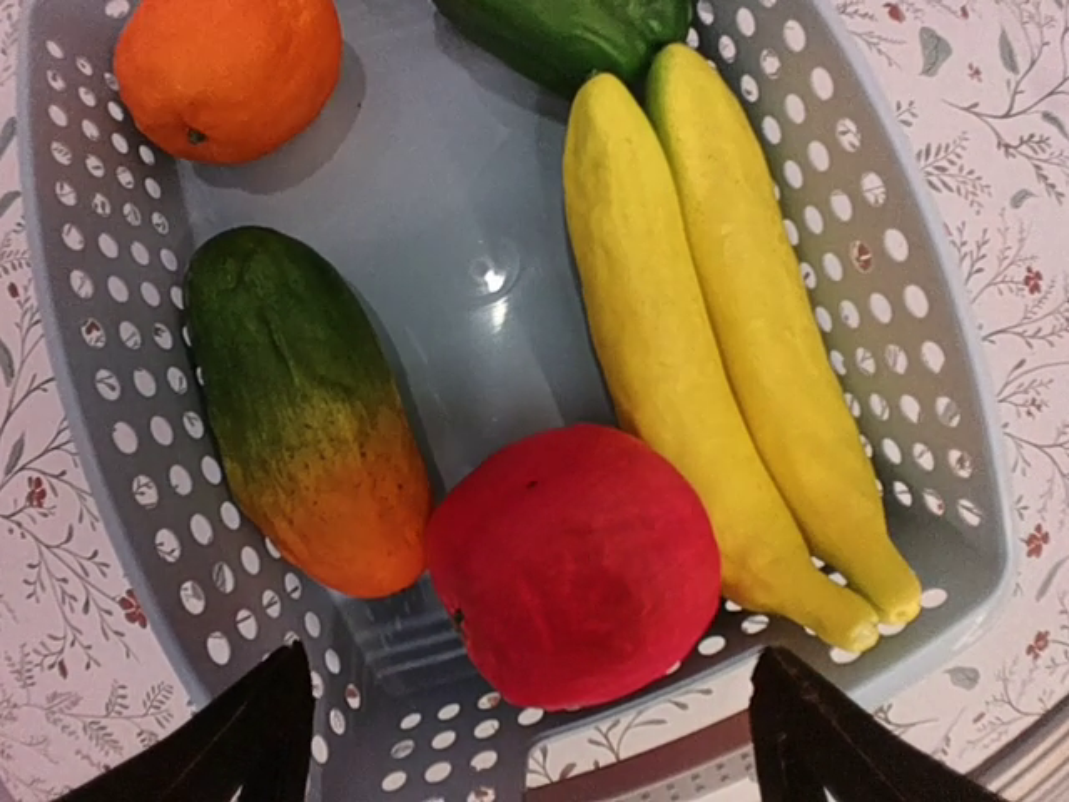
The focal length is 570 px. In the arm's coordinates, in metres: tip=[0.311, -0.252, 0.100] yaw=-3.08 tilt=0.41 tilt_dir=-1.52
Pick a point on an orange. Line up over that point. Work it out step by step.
Orange: pixel (224, 79)
Going straight down, the gripper lands at: (531, 629)
Gap right in the picture ≈ -0.085 m
Gap up in the picture ≈ 0.139 m
Picture right, in the arm's axes = (cos(yaw), sin(yaw)) = (cos(-3.08), sin(-3.08)) = (-0.998, -0.062)
Picture up, in the arm's axes = (-sin(yaw), cos(yaw)) = (0.062, -0.998)
Move = gap right · picture right + gap up · picture up = -0.085 · (-0.998, -0.062) + 0.139 · (0.062, -0.998) = (0.093, -0.133) m
New position = tip + move = (0.311, -0.252) + (0.093, -0.133) = (0.404, -0.385) m
Distance to move = √(0.093² + (-0.133)²) = 0.162 m
Lined up before moving (within 0.02 m)? 0.162 ≥ 0.02, so no
